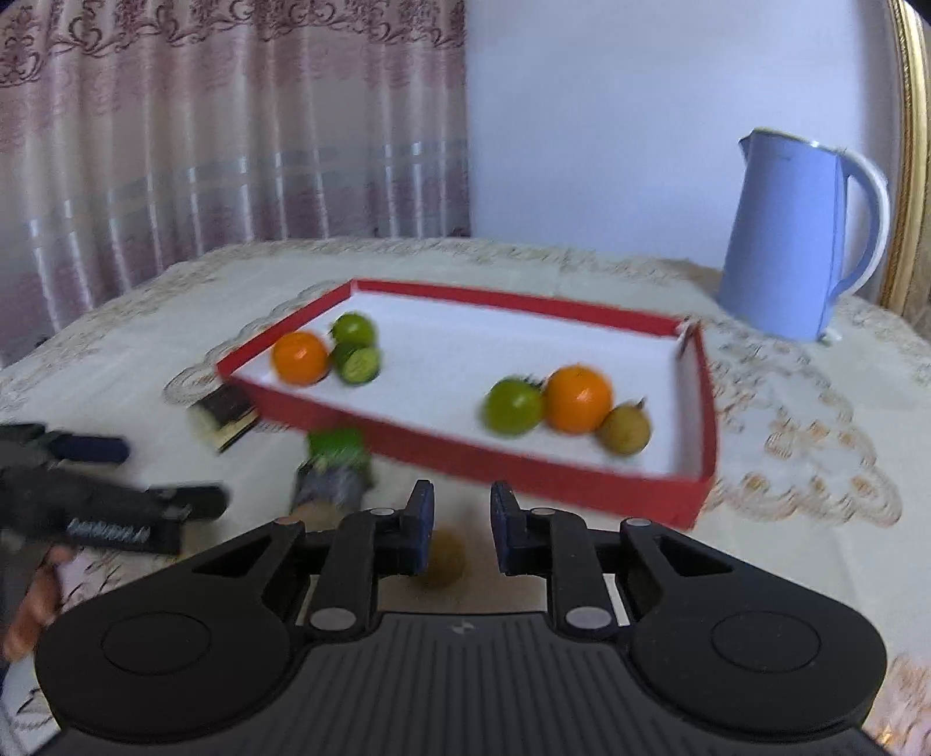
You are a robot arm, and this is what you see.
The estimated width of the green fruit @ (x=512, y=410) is 3 centimetres.
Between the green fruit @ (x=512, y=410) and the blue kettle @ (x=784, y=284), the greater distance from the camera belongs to the blue kettle.
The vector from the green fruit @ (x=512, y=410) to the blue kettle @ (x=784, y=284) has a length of 35 centimetres.
